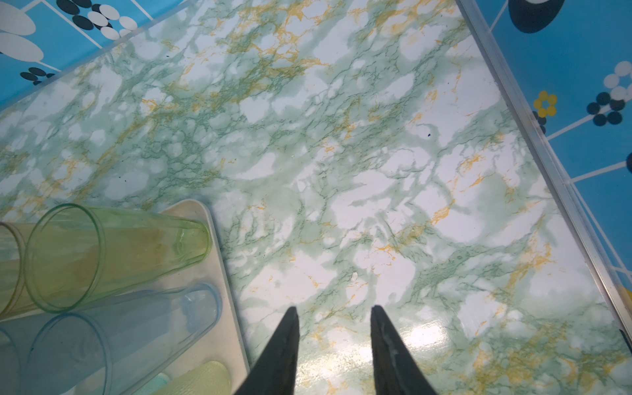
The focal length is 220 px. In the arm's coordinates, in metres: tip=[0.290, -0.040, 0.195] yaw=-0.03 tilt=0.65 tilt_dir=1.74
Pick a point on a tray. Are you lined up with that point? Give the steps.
Tray: at (223, 290)
Where the gripper would land if it went straight down: (351, 263)
Error right in the picture ~ -0.175 m
Error up in the picture ~ -0.037 m
Picture right, in the arm's axes = (cos(yaw), sin(yaw)) = (cos(-0.03), sin(-0.03)) = (1.000, -0.030)
Picture up, in the arm's axes = (-sin(yaw), cos(yaw)) = (0.030, 1.000)
Move = error right * picture right + error up * picture up = -0.175 * (1.000, -0.030) + (-0.037) * (0.030, 1.000) = (-0.176, -0.032) m
Target = tip + move = (0.290, -0.040) + (-0.176, -0.032) = (0.114, -0.072) m
Length of the move = sqrt((-0.176)**2 + (-0.032)**2) = 0.179 m
Lined up (within 0.02 m)? 0.179 >= 0.02, so no
